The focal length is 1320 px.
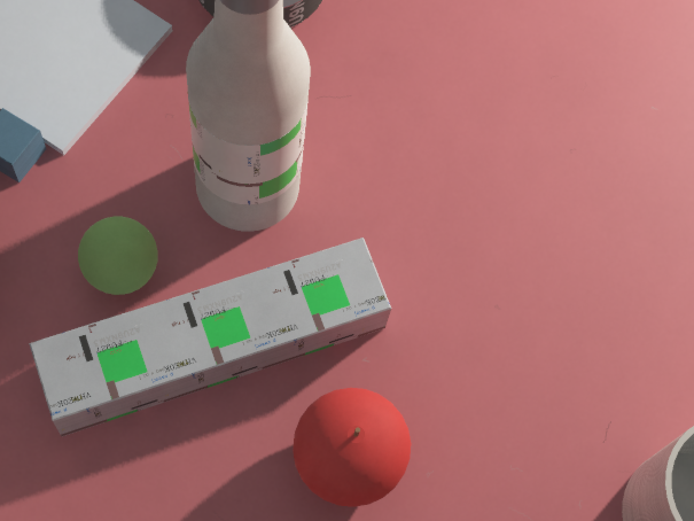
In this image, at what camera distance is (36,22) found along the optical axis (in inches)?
31.18

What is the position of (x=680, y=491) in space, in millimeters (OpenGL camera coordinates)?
(184, -128, -723)

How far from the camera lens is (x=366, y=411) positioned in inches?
26.56

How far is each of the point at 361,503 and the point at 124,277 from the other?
0.174 meters

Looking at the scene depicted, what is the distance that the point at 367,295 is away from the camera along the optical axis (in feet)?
2.347

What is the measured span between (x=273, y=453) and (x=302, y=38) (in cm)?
25.7

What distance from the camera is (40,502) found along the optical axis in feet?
2.302

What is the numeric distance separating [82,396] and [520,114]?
0.312 meters

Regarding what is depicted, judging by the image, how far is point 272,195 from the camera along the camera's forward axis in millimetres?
723

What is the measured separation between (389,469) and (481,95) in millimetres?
253

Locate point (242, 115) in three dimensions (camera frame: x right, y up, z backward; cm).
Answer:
(-4.9, 6.9, -62.9)

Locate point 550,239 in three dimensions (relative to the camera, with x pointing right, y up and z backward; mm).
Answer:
(120, 12, -775)

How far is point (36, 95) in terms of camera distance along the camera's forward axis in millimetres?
775

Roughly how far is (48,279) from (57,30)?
0.506 feet

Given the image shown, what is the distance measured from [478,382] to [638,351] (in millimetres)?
96

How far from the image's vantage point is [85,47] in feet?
2.587

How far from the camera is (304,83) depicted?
639mm

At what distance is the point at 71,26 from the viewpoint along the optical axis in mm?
793
